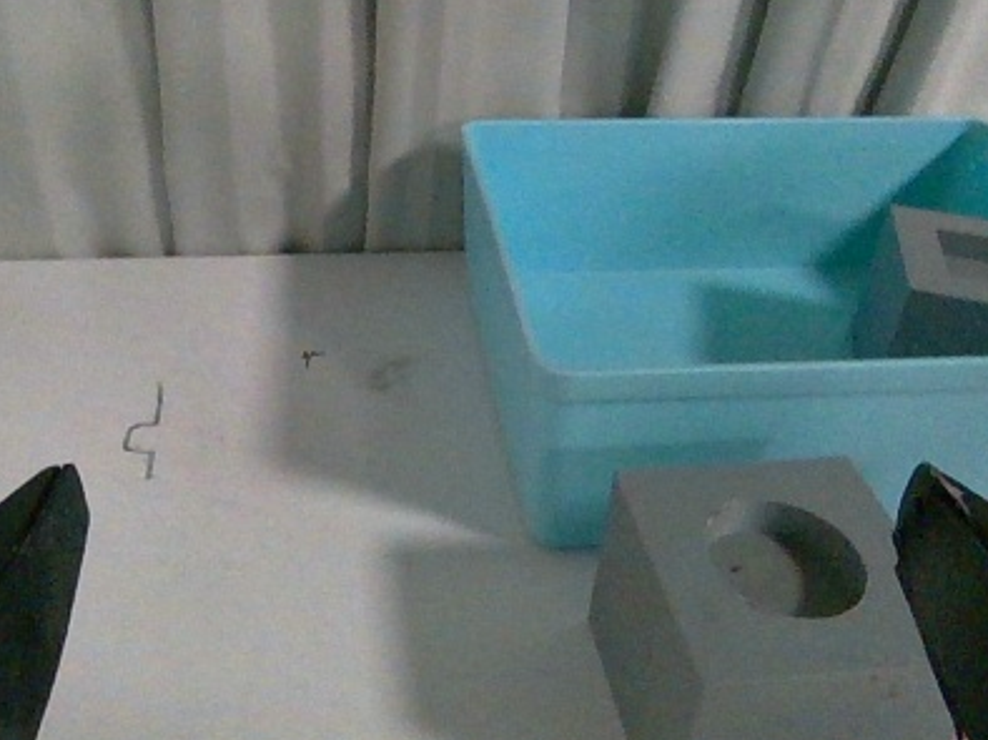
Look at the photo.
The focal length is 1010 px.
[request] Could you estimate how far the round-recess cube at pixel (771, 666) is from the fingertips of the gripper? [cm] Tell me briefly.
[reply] My estimate: 23cm.
